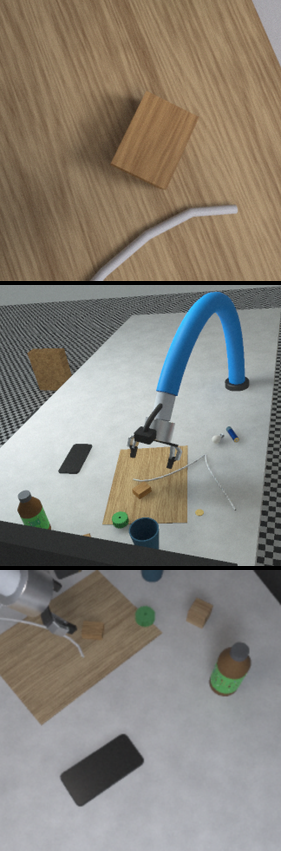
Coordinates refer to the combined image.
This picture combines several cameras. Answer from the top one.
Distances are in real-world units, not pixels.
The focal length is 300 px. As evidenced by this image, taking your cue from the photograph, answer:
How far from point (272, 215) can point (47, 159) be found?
0.429 ft

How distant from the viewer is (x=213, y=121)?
0.178 m

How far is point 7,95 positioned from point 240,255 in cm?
15.7

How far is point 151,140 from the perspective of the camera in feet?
0.504

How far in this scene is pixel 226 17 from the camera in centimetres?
18.8

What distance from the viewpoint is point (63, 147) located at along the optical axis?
16.6 centimetres

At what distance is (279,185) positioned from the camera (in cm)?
17.8

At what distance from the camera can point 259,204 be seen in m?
0.175

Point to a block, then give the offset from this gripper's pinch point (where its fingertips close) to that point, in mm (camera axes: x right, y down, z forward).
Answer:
(154, 141), offset (10, -30, 66)

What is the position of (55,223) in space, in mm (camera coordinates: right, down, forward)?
(-45, 44, 160)

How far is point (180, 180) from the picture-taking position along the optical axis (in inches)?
6.75

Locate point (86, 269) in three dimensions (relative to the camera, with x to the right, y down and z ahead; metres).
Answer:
(-0.028, 0.068, 0.159)

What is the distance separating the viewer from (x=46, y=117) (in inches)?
6.55

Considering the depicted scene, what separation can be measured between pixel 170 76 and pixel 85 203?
8.7 centimetres
